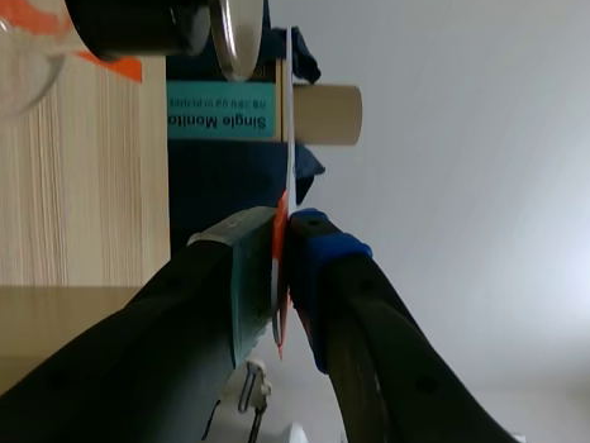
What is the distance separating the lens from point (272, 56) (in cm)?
57.2

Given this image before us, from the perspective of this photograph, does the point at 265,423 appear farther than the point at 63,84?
Yes

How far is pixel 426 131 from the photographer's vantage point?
3.932ft

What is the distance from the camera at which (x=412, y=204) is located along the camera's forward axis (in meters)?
1.407

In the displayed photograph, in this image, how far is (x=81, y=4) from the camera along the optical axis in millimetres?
115

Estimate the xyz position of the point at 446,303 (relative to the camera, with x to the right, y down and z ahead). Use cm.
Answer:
(55.7, 30.0, 178.8)

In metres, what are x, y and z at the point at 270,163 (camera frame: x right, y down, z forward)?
(-0.028, -0.067, 0.577)

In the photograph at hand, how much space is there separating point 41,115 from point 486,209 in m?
1.293

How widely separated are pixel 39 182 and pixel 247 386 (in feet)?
6.093

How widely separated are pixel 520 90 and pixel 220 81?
79.8 cm

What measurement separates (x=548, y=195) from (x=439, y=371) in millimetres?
1429

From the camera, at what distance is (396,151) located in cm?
125.9

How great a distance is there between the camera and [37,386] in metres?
0.063

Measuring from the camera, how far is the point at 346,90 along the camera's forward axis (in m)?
0.622

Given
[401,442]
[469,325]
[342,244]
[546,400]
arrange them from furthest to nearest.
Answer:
[546,400]
[469,325]
[342,244]
[401,442]

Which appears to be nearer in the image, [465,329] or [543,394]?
[465,329]

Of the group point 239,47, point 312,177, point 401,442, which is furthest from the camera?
point 312,177

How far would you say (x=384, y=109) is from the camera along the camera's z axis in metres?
1.164

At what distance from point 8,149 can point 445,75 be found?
98.5 centimetres

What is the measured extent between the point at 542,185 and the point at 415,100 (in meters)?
0.458

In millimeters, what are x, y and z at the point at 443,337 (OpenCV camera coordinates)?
(608, 473, 1986)

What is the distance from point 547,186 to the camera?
1295 mm

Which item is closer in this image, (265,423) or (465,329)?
(465,329)
